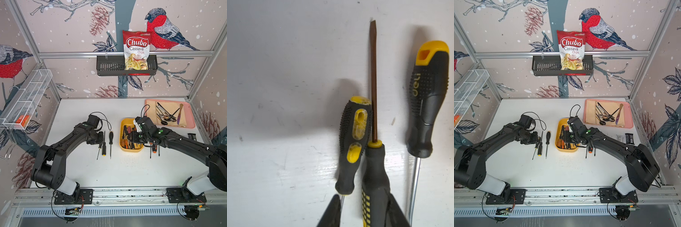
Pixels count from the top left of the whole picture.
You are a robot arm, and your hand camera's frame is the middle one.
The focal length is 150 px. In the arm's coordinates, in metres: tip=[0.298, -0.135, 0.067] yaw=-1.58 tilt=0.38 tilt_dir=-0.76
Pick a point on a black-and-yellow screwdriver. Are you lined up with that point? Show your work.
Black-and-yellow screwdriver: pixel (374, 173)
Going straight down, the gripper lands at: (351, 169)
Offset right in the image ≈ 0.020 m
Offset up in the image ≈ -0.006 m
Image right, in the arm's axes = (cos(yaw), sin(yaw)) = (cos(-1.58), sin(-1.58)) = (-0.009, -1.000)
Image up, in the arm's axes = (-sin(yaw), cos(yaw)) = (1.000, -0.009)
Move = offset right * image right + offset up * image up = 0.020 * (-0.009, -1.000) + (-0.006) * (1.000, -0.009) = (-0.006, -0.020) m
New position = tip + move = (0.298, -0.135) + (-0.006, -0.020) = (0.292, -0.155) m
Length of the move = sqrt((-0.006)^2 + (-0.020)^2) = 0.021 m
Lined up (within 0.02 m)? 0.021 >= 0.02, so no
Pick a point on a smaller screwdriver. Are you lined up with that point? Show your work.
Smaller screwdriver: pixel (352, 141)
Going straight down, the gripper lands at: (351, 169)
Offset right in the image ≈ 0.000 m
Offset up in the image ≈ 0.026 m
Image right, in the arm's axes = (cos(yaw), sin(yaw)) = (cos(-1.58), sin(-1.58)) = (-0.009, -1.000)
Image up, in the arm's axes = (-sin(yaw), cos(yaw)) = (1.000, -0.009)
Move = offset right * image right + offset up * image up = 0.000 * (-0.009, -1.000) + 0.026 * (1.000, -0.009) = (0.026, 0.000) m
New position = tip + move = (0.298, -0.135) + (0.026, 0.000) = (0.324, -0.135) m
Length of the move = sqrt(0.026^2 + 0.000^2) = 0.026 m
Lined up (within 0.02 m)? 0.026 >= 0.02, so no
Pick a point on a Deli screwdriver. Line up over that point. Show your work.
Deli screwdriver: pixel (427, 99)
Going straight down, the gripper lands at: (351, 169)
Offset right in the image ≈ 0.061 m
Offset up in the image ≈ 0.056 m
Image right, in the arm's axes = (cos(yaw), sin(yaw)) = (cos(-1.58), sin(-1.58)) = (-0.009, -1.000)
Image up, in the arm's axes = (-sin(yaw), cos(yaw)) = (1.000, -0.009)
Move = offset right * image right + offset up * image up = 0.061 * (-0.009, -1.000) + 0.056 * (1.000, -0.009) = (0.055, -0.062) m
New position = tip + move = (0.298, -0.135) + (0.055, -0.062) = (0.353, -0.197) m
Length of the move = sqrt(0.055^2 + (-0.062)^2) = 0.083 m
Lined up before the move (within 0.02 m)? 0.083 >= 0.02, so no
